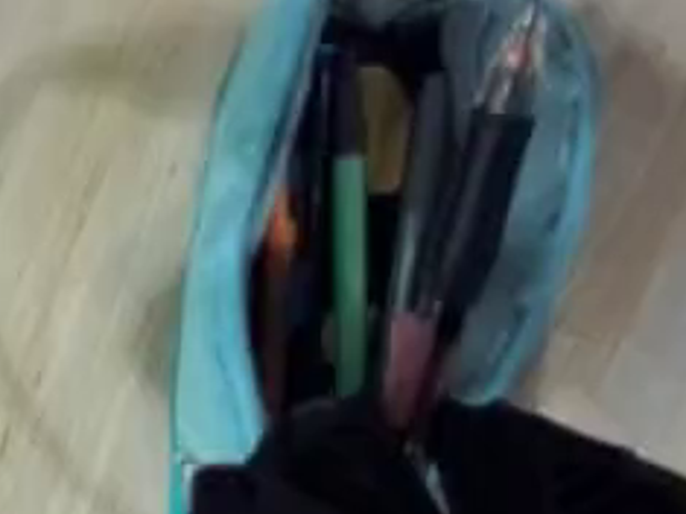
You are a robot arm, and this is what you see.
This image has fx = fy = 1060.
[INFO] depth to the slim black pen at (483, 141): 320 mm
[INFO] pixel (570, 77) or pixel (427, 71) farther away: pixel (427, 71)
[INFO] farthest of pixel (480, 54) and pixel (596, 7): pixel (596, 7)
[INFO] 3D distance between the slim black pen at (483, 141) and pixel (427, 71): 45 mm
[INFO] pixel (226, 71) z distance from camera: 384 mm
